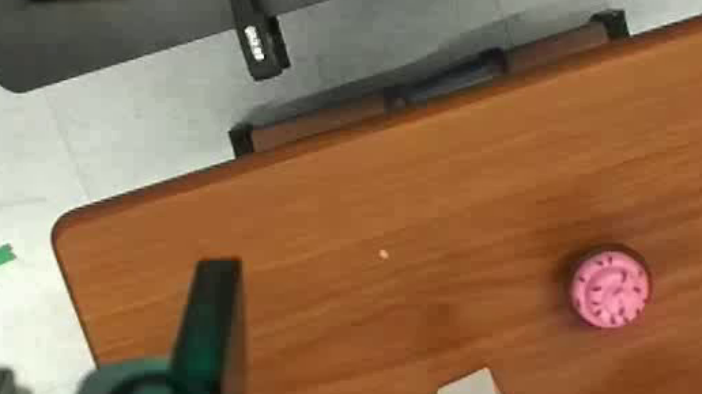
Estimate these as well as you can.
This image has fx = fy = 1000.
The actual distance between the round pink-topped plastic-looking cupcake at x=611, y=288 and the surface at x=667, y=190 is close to 6.9 cm.
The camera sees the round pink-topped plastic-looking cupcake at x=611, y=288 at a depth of 59.4 cm.
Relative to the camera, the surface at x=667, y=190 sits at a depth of 60.1 cm.
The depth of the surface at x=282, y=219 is 60.4 cm.
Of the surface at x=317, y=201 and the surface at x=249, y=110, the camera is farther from the surface at x=249, y=110.
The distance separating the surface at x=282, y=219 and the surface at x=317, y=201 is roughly 2.4 cm.
